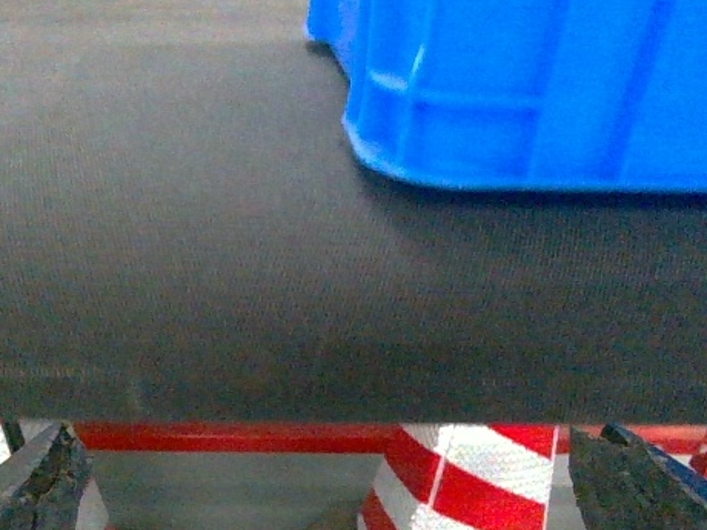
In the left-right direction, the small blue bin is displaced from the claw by 0.063 m to the right.
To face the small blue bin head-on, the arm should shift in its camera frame up.
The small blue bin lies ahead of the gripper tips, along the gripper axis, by 0.103 m.
